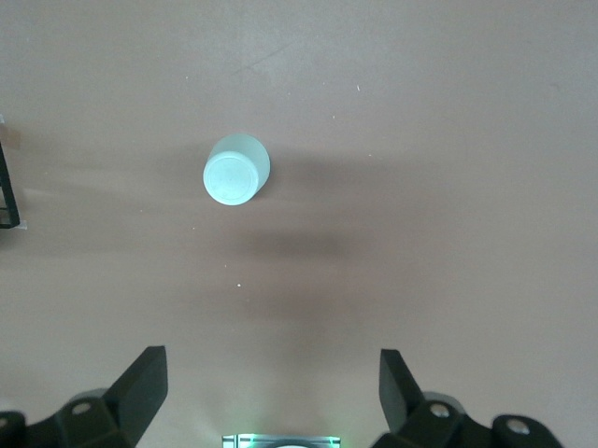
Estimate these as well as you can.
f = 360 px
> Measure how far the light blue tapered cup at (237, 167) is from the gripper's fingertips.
Roughly 23.8 cm.
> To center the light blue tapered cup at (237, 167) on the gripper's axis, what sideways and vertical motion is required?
Left 5.1 cm, up 9.4 cm.
